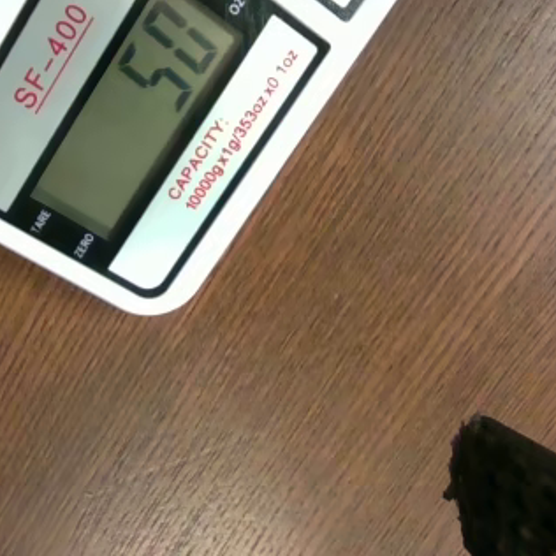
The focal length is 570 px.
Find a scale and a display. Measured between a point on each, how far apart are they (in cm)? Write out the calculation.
Scale: at (76, 74), depth ~ 11.5 cm
Display: at (178, 48), depth ~ 11.7 cm
Offset across the image ~ 2.1 cm
Depth offset = 11.7 - 11.5 = 0.2 cm
Straight-line distance = sqrt(offset across the image**2 + depth offset**2) = sqrt(2.1**2 + 0.2**2) = 2.1 cm
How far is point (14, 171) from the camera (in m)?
0.118
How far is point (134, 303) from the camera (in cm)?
13.0
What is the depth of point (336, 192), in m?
0.143
